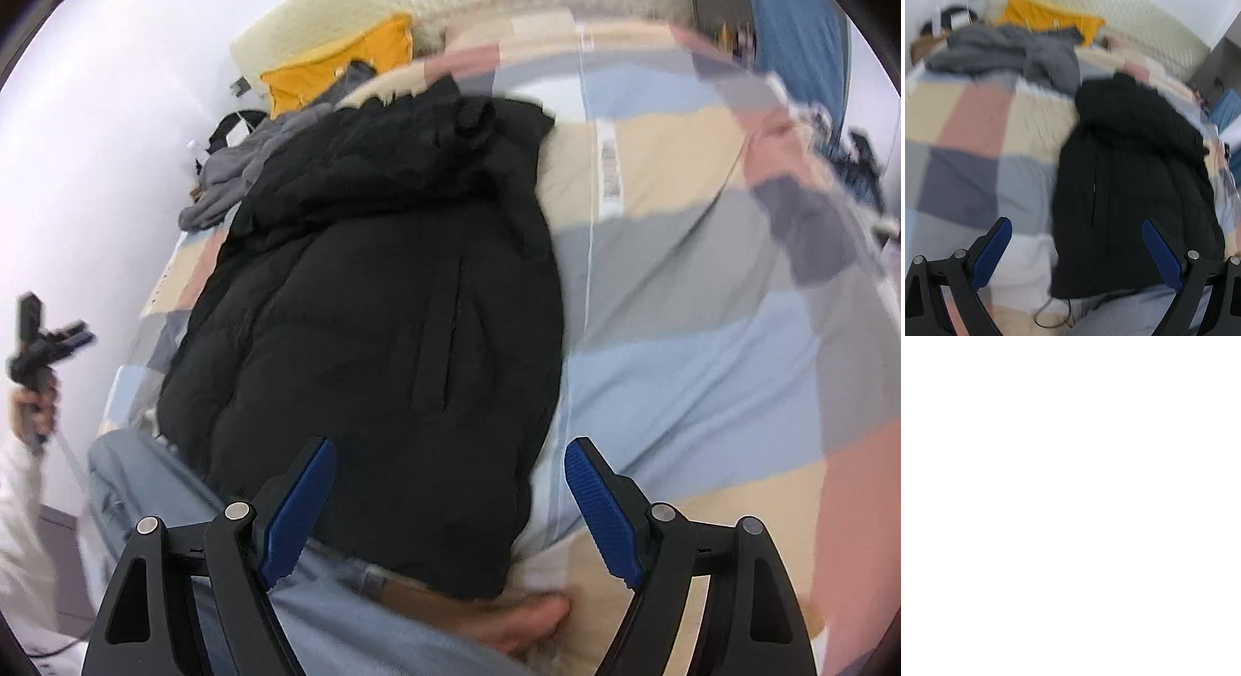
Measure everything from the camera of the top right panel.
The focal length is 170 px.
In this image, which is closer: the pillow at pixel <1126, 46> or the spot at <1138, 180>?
spot at <1138, 180>
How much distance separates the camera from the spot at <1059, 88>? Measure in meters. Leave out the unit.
0.481
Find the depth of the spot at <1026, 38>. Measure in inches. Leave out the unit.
21.2
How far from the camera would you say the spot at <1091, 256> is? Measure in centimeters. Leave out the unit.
23.8
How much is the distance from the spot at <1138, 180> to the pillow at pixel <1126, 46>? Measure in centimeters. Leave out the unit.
102.0
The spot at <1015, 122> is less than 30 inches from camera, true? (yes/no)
yes
